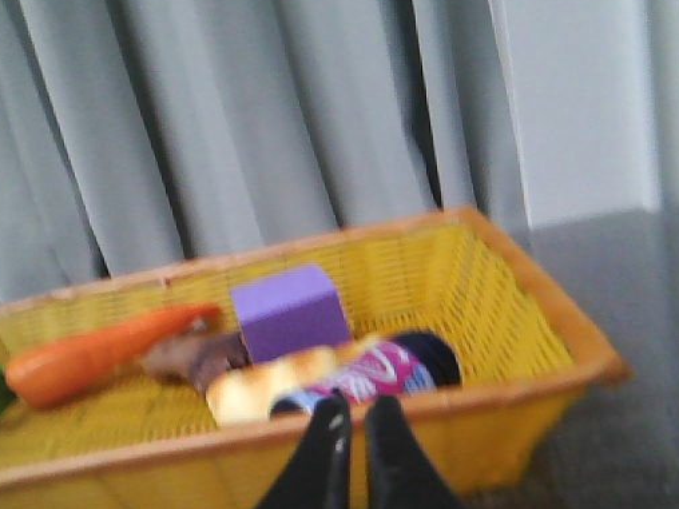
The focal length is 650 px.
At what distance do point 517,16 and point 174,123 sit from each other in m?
0.342

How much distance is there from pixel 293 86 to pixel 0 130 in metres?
0.274

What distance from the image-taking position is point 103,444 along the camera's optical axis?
1.235ft

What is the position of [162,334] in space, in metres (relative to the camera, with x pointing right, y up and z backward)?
(-0.123, -0.056, -0.456)

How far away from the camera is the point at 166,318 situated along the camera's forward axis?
0.463m

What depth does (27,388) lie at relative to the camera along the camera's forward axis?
42.9 centimetres

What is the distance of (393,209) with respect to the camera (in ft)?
2.192

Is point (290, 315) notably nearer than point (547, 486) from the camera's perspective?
No

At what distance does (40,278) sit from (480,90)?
1.541ft

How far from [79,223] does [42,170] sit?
0.196 feet

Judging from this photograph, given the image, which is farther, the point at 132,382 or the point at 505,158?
the point at 505,158

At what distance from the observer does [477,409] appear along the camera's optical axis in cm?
20.6

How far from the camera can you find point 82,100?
61.5 centimetres

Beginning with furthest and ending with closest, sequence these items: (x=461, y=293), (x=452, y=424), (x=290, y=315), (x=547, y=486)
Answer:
1. (x=461, y=293)
2. (x=290, y=315)
3. (x=547, y=486)
4. (x=452, y=424)

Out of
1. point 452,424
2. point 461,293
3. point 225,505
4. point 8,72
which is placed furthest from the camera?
point 8,72

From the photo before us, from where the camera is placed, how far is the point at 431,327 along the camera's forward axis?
0.440 metres

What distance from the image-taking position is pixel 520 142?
63.1 centimetres

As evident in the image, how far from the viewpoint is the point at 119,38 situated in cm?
64.3

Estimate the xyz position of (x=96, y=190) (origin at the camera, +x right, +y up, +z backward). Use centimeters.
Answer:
(-23.3, 6.1, -63.6)

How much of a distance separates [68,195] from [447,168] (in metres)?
0.368

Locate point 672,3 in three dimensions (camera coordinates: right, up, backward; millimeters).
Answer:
(294, 221, -581)

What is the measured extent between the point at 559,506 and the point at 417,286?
0.231 meters

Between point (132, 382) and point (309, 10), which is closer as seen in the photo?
point (132, 382)
